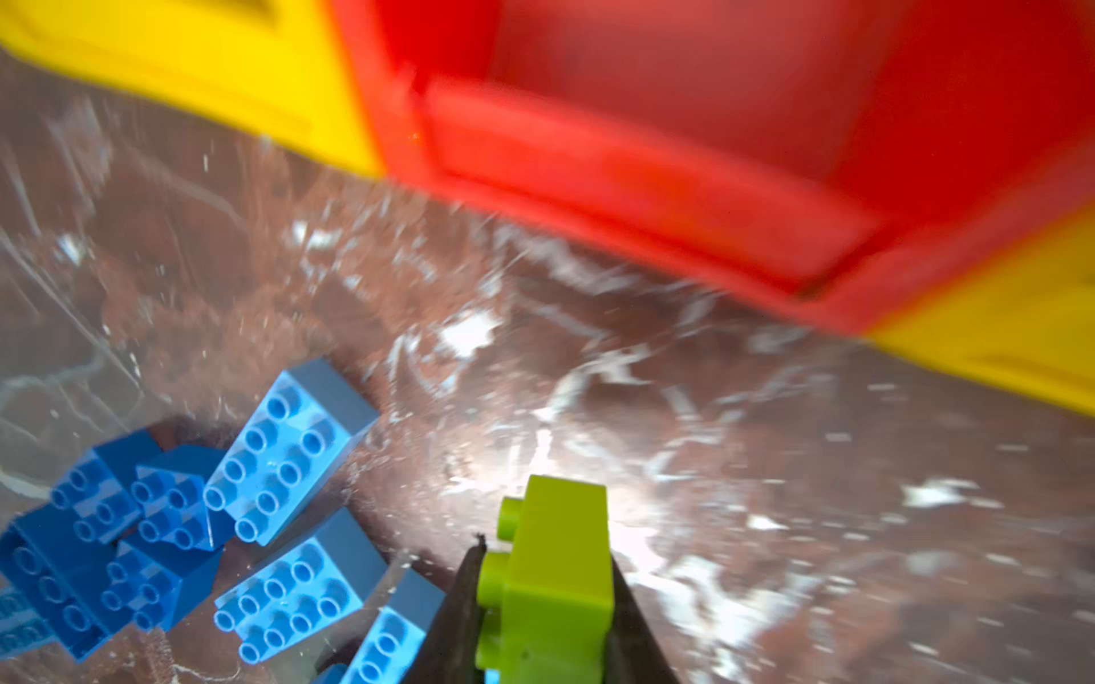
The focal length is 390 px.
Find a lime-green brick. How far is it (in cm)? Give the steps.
Pixel: (545, 587)
Opposite edges: (480, 579), (612, 581)
Size in pixels = sqrt((612 - 480)^2 + (581 - 579)^2) = 132 px
Actual size: about 2.5 cm
Distance = focal length * actual size / size in pixels = 390 * 2.5 / 132 = 7.4 cm
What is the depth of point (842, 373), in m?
0.119
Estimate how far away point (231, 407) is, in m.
0.163
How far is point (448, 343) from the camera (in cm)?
14.0
